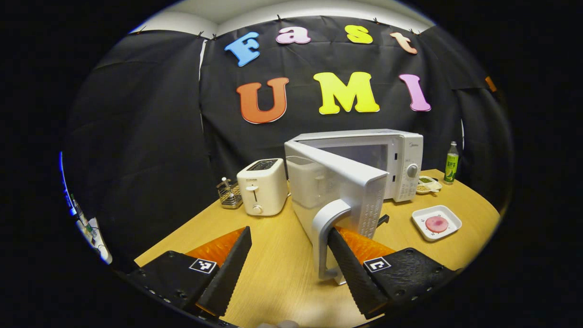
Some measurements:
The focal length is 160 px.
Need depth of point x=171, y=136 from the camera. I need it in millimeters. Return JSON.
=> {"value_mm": 608}
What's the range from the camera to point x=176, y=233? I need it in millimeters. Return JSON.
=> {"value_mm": 323}
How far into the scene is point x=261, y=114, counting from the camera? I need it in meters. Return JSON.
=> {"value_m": 0.758}
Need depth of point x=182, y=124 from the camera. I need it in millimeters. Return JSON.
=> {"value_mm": 661}
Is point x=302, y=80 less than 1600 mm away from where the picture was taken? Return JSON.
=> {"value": true}
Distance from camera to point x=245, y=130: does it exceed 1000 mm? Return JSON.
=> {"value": false}
